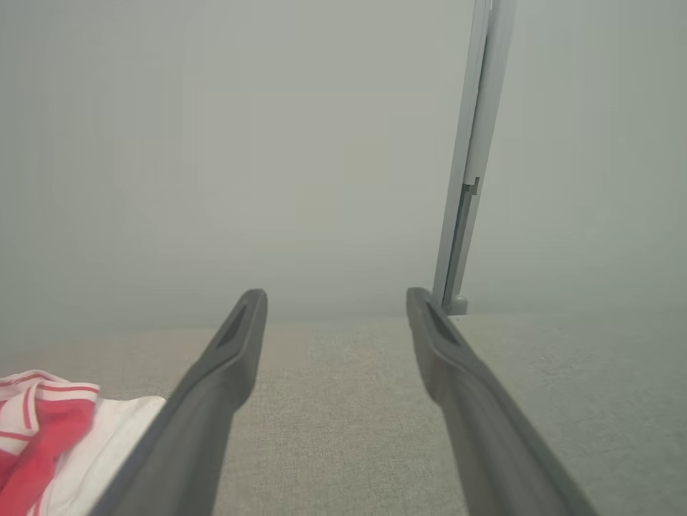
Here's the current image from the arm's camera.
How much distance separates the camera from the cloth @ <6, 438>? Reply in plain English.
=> Close to 0.220 meters.
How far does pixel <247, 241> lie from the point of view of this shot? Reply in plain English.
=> 0.643 meters, roughly.
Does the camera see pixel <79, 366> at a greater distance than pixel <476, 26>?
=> nope
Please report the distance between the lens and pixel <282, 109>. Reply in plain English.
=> 0.566 meters.
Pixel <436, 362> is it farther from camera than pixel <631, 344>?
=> nope
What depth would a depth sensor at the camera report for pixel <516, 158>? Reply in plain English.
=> Roughly 0.673 meters from the viewpoint.
